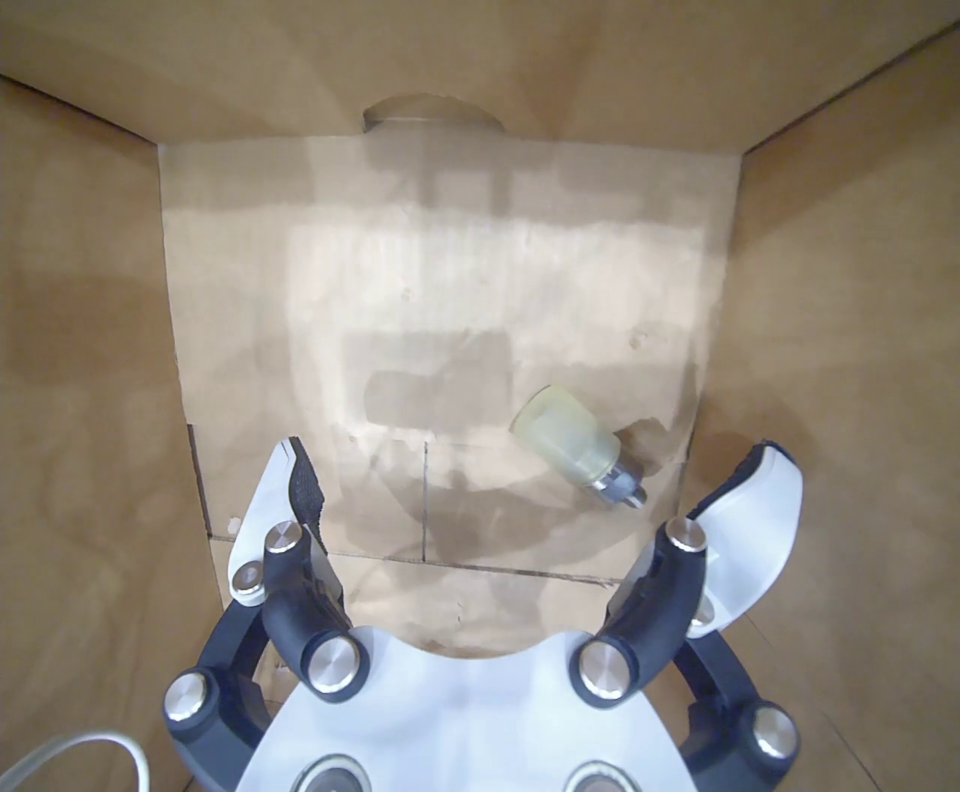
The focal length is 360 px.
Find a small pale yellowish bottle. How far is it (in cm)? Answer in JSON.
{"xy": [573, 441], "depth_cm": 14.3}
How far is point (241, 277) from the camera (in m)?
0.14
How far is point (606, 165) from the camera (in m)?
0.12
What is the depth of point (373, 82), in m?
0.10
